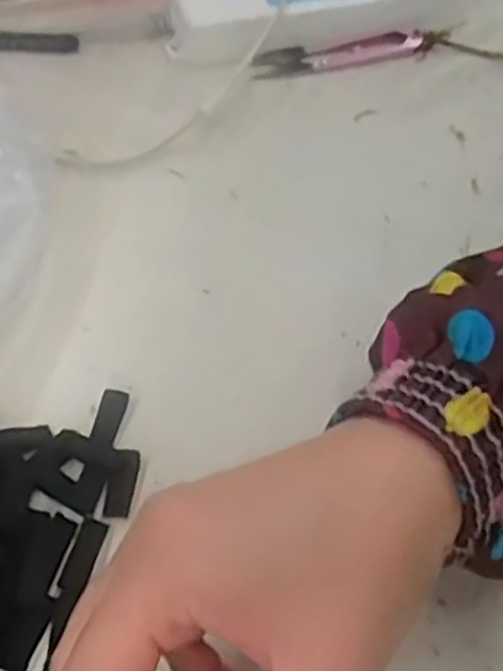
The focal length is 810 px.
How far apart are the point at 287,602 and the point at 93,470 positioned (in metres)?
0.130

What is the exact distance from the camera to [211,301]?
14.52 inches

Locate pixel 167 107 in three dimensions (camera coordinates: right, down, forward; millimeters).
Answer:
(-47, -125, 435)

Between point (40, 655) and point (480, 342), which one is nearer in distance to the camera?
point (480, 342)

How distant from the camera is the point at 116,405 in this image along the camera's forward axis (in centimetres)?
32.6

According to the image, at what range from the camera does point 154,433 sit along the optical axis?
32.8 cm

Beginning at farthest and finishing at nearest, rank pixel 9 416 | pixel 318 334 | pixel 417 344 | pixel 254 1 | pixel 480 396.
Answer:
pixel 254 1 > pixel 318 334 > pixel 9 416 > pixel 417 344 > pixel 480 396

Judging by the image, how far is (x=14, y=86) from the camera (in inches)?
16.35

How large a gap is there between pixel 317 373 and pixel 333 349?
13 mm

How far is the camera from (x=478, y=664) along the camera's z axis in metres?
0.281

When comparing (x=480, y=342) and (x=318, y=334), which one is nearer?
(x=480, y=342)

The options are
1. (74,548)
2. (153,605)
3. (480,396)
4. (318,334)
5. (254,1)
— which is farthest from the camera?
(254,1)

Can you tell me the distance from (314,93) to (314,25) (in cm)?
4.4

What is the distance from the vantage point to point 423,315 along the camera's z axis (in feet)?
0.850

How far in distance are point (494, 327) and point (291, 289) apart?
0.147m

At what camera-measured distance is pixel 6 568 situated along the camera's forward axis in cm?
27.5

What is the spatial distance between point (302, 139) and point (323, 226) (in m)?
0.056

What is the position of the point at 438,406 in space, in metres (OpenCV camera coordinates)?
(0.051, 0.019, 0.226)

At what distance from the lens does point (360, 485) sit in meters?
0.218

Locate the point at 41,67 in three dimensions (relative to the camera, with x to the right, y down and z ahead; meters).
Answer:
(-0.121, -0.154, 0.447)

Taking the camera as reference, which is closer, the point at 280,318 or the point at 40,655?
the point at 40,655

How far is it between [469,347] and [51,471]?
0.161m

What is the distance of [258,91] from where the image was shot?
450mm
